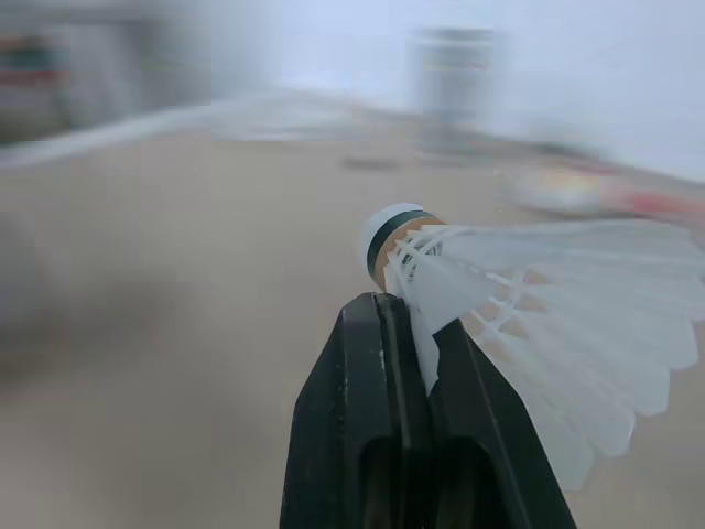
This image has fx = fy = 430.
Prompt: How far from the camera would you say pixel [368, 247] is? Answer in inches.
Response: 4.3

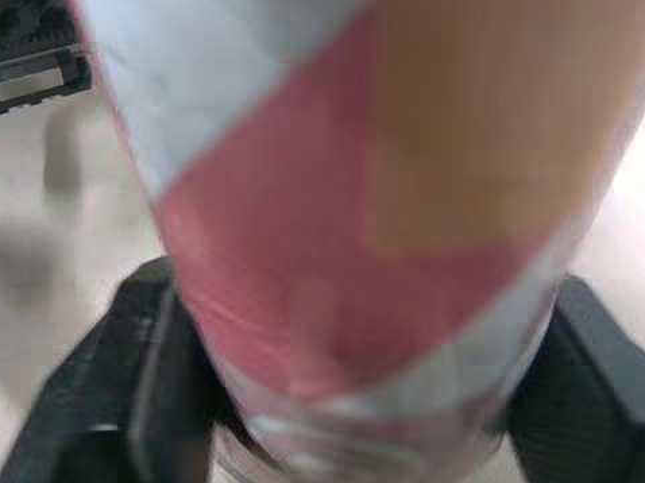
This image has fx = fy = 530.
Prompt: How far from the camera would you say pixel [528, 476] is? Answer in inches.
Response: 2.8

